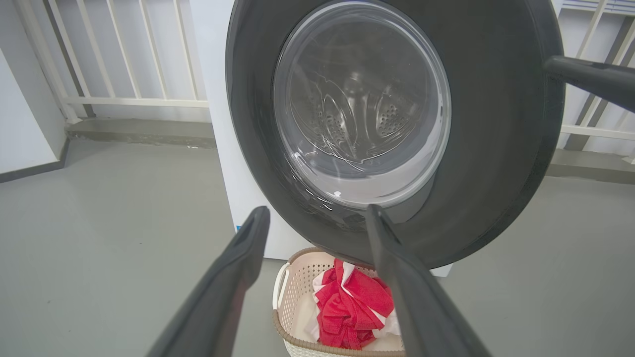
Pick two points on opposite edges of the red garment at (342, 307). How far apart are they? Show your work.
True size: about 15.7 cm
Opposite edges: (315, 294), (383, 326)
Size in pixels = sqrt((383 - 315)^2 + (326 - 294)^2) = 75 px
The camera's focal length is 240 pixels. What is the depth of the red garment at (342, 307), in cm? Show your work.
Depth = focal length * true size / size in pixels = 240 * 15.7 / 75 = 50.2 cm
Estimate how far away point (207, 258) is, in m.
0.739
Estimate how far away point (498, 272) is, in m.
0.705
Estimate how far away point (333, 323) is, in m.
0.486
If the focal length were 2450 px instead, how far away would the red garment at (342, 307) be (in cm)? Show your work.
Depth = focal length * true size / size in pixels = 2450 * 15.7 / 75 = 512.9 cm
